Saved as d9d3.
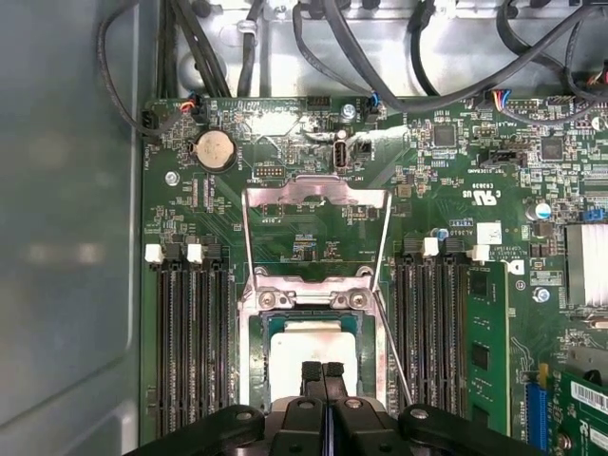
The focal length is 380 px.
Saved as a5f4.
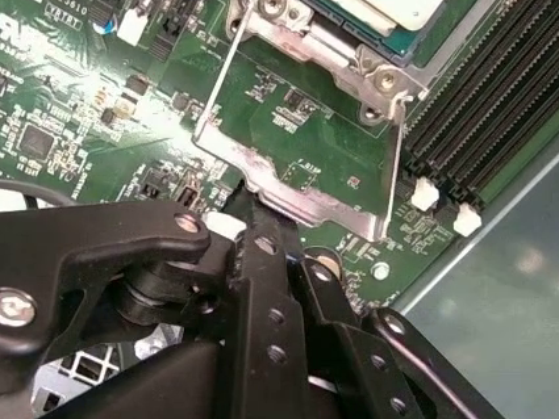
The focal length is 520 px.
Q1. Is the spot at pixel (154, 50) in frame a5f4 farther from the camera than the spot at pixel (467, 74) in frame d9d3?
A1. No

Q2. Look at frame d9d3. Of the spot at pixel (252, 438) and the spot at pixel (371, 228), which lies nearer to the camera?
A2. The spot at pixel (252, 438)

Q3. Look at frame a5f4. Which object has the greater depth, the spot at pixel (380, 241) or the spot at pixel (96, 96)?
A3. The spot at pixel (380, 241)

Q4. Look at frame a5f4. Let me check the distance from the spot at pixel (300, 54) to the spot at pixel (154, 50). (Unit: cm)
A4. About 4.9 centimetres

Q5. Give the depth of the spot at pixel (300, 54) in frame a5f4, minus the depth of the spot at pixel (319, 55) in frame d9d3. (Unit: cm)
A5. -3.9 centimetres

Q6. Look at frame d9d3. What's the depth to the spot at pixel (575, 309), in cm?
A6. About 19.6 centimetres

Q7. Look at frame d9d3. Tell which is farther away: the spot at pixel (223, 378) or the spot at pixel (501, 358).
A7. The spot at pixel (223, 378)

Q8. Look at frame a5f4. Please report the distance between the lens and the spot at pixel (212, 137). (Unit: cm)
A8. About 18.9 centimetres

